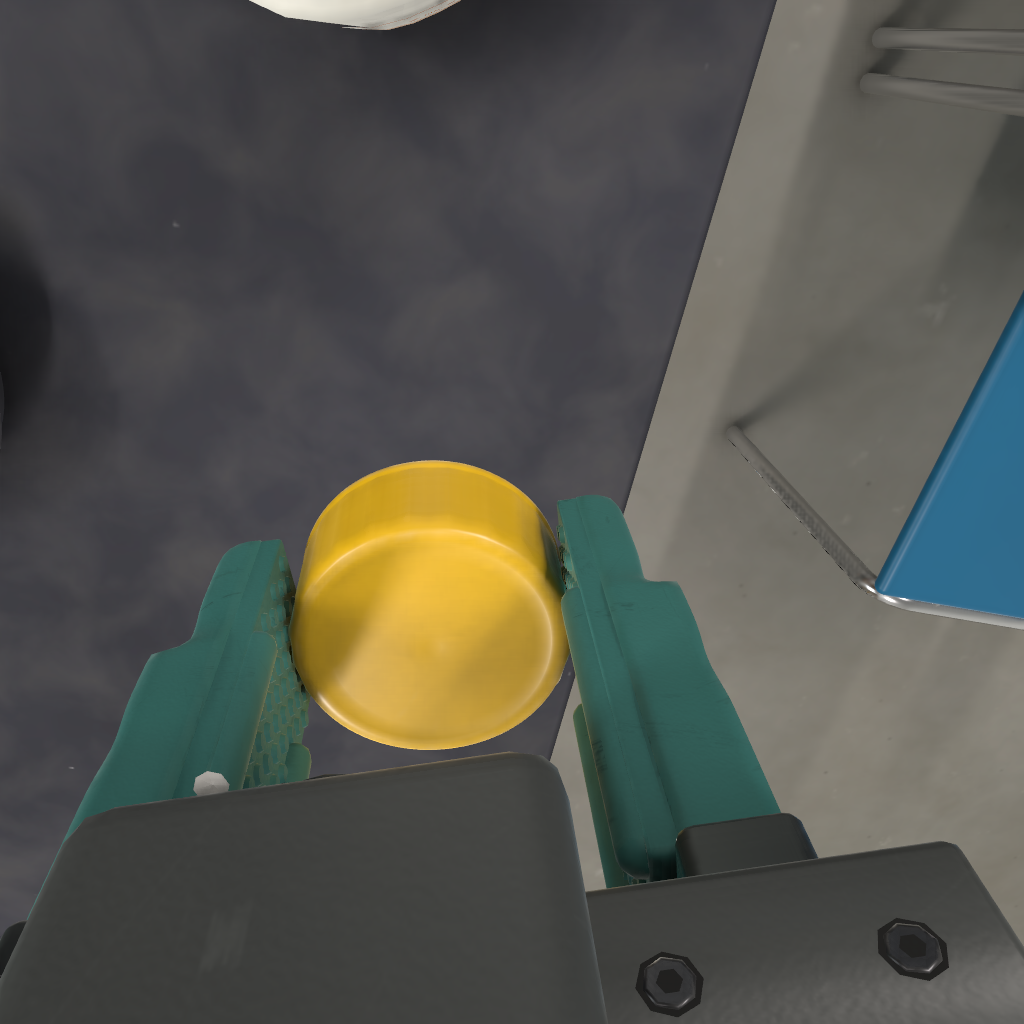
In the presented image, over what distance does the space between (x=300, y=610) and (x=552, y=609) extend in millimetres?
40

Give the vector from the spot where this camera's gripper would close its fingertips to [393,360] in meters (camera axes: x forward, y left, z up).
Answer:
(0.255, 0.042, 0.085)

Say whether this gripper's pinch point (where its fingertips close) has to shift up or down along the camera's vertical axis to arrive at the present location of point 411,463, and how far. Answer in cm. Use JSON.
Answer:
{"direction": "up", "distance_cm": 2.1}

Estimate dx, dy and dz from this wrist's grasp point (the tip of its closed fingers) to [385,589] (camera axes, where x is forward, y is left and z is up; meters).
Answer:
(-0.020, 0.005, 0.001)

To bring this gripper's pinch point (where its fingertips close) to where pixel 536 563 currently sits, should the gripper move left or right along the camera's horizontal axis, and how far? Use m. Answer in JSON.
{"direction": "right", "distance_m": 0.018}

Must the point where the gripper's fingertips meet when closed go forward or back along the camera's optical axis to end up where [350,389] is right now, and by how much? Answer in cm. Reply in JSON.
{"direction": "forward", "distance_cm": 26.0}

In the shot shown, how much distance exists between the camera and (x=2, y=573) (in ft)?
1.47

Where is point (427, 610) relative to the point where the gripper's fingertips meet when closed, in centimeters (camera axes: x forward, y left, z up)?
(-1.8, -0.1, -0.3)

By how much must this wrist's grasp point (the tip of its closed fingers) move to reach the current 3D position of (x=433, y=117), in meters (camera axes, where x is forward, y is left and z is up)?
(0.206, 0.018, 0.177)

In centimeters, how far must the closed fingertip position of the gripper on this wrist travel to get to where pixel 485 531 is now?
2.7

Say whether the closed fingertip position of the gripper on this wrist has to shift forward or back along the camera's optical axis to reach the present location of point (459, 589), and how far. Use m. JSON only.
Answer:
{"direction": "back", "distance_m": 0.019}

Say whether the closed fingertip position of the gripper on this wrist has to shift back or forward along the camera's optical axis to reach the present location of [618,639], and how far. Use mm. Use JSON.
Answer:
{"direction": "back", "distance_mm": 42}

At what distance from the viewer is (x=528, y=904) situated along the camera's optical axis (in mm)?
45

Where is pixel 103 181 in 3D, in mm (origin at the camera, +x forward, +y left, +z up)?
(365, 171, 138)

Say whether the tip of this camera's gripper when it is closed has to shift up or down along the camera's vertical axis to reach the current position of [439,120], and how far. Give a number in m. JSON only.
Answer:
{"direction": "up", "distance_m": 0.176}

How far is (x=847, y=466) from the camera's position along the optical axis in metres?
1.32

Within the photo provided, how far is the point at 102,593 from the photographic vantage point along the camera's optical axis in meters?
0.46

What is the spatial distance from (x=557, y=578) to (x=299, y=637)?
0.04 m

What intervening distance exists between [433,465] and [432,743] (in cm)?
4.9

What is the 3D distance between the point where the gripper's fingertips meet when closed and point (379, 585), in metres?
0.02
